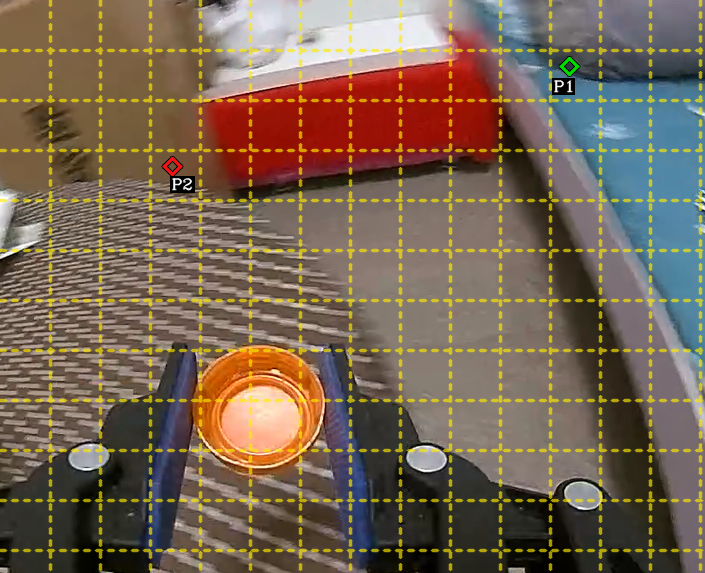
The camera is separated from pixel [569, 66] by 98.7 cm.
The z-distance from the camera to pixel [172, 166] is 108.1 cm.
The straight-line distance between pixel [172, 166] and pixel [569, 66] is 89.7 cm.
